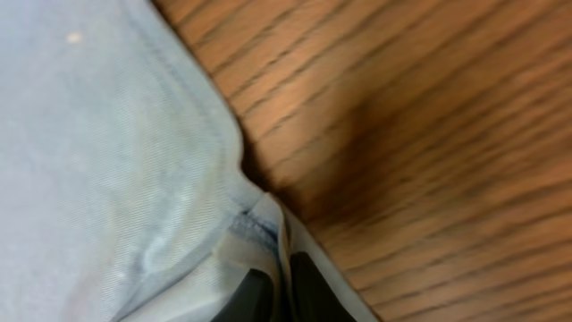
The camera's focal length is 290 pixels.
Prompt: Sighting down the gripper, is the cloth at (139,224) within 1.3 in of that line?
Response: no

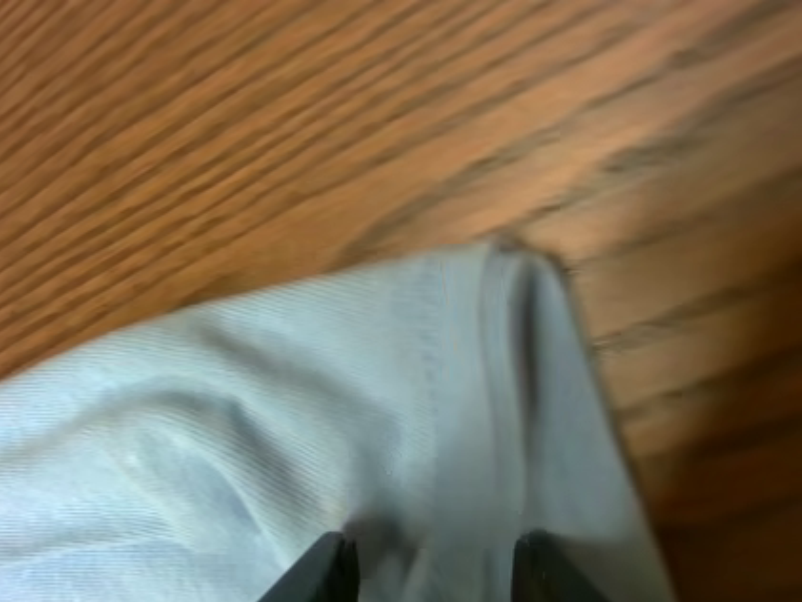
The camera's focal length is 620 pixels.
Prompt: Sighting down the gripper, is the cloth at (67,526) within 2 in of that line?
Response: no

